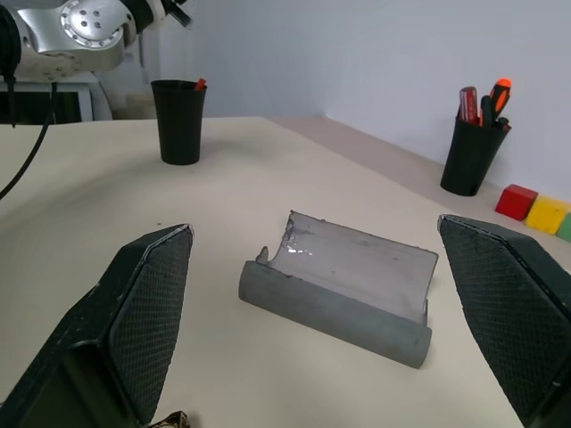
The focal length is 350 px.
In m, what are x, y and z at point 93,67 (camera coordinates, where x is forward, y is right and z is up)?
(0.353, -0.192, 0.148)

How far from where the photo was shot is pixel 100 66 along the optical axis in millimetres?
355

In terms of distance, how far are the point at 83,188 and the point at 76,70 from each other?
14.3 centimetres

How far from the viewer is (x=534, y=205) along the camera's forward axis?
48.6 centimetres

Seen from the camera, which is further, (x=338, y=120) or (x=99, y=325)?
(x=338, y=120)

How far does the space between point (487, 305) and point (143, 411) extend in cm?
7.6

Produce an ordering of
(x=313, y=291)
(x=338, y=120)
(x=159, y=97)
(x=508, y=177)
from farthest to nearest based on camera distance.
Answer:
(x=338, y=120) > (x=508, y=177) > (x=159, y=97) > (x=313, y=291)

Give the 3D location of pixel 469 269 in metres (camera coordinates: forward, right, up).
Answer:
(0.085, 0.046, -0.014)

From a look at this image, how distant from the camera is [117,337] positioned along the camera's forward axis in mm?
58

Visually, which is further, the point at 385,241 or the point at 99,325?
the point at 385,241

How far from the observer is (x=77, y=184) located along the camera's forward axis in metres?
0.436

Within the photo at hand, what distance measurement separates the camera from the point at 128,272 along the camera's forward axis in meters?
0.067

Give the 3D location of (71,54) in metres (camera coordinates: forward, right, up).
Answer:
(0.332, -0.201, 0.151)

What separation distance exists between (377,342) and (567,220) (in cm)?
38.6

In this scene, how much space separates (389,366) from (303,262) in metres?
0.127

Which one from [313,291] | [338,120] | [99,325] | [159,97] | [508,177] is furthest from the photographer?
[338,120]

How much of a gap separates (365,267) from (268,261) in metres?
0.092

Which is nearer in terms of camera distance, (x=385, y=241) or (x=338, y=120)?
(x=385, y=241)

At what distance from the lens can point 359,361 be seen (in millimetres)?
253

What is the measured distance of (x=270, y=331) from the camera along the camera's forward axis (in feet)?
0.882

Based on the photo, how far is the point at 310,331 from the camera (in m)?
0.273

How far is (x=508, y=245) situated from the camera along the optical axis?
0.236 ft

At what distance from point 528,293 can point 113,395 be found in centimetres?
7.8
